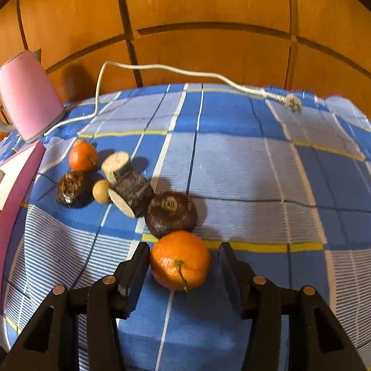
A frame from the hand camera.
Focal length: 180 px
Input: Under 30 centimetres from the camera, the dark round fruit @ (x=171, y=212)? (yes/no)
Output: Yes.
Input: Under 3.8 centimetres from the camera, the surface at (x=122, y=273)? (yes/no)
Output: No.
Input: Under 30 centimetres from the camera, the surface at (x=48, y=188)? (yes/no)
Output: Yes.
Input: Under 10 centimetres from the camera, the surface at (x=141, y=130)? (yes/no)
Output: No.
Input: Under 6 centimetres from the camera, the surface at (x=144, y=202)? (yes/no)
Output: No.
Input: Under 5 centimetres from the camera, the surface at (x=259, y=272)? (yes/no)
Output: No.
